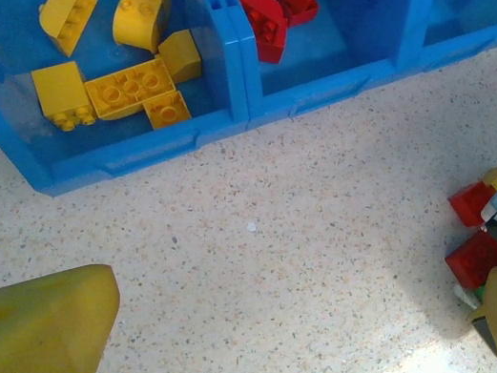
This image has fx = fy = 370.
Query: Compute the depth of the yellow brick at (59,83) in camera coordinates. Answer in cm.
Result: 28.1 cm.
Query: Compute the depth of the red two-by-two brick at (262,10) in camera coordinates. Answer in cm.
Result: 30.2 cm.
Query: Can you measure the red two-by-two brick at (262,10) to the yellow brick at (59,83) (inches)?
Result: 6.6 in.
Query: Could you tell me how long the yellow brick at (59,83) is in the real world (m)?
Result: 0.049 m.
